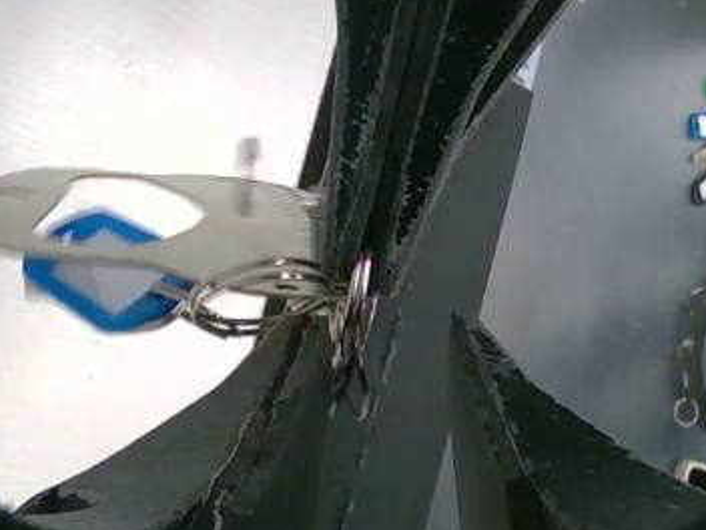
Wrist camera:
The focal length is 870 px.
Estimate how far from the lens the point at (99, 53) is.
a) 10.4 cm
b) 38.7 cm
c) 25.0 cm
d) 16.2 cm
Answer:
b
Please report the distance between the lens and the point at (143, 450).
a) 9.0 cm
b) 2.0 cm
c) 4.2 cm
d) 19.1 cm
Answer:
a
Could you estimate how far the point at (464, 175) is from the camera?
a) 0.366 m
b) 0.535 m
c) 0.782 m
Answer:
b
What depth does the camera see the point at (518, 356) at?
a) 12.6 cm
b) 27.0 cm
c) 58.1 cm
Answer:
c
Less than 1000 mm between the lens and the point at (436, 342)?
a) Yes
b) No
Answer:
a
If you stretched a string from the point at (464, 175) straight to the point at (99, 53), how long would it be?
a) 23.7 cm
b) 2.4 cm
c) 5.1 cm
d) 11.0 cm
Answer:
a
